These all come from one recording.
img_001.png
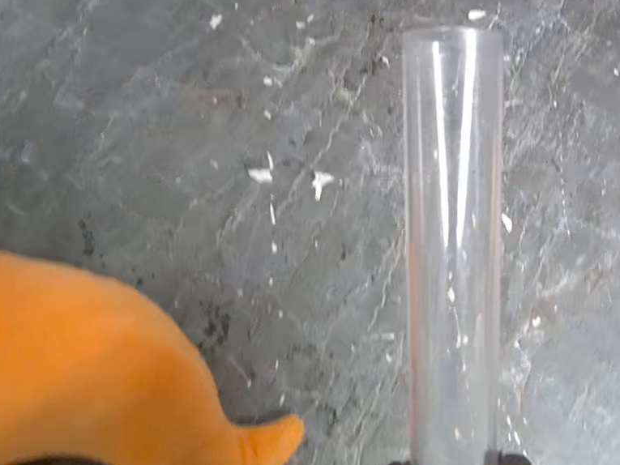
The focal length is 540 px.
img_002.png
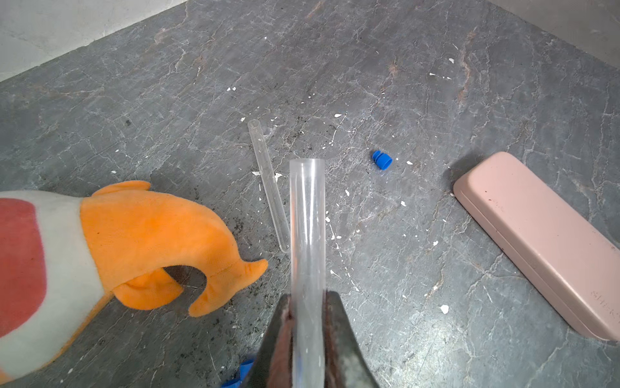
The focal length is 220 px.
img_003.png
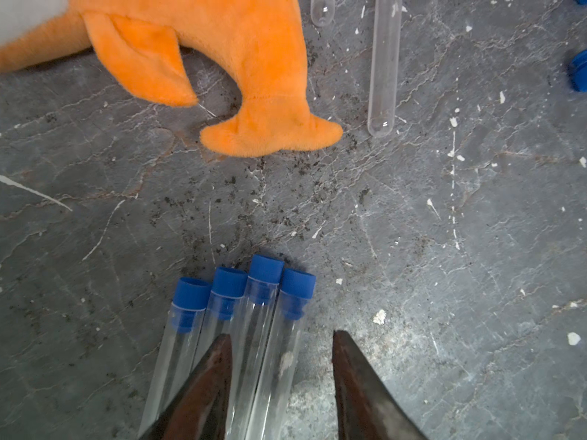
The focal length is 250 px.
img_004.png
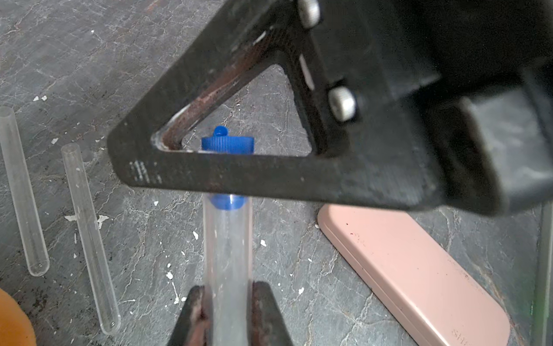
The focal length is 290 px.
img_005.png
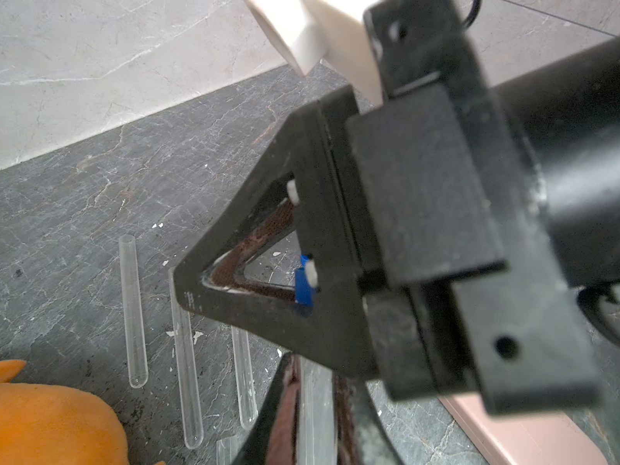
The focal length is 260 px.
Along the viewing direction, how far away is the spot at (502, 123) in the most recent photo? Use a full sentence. Measured from the camera, the spot at (502, 123) in the most recent photo is 1.9 inches away.
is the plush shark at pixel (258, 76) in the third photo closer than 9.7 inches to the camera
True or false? true
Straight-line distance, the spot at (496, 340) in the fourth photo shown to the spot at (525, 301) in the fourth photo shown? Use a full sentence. Taking depth into account, the spot at (496, 340) in the fourth photo shown and the spot at (525, 301) in the fourth photo shown are 3.8 inches apart.
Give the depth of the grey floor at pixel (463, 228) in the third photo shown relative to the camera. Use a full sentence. The distance from the camera to the grey floor at pixel (463, 228) in the third photo shown is 5.7 inches.
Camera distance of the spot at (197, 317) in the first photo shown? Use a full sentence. The distance from the camera to the spot at (197, 317) in the first photo shown is 8.9 inches.
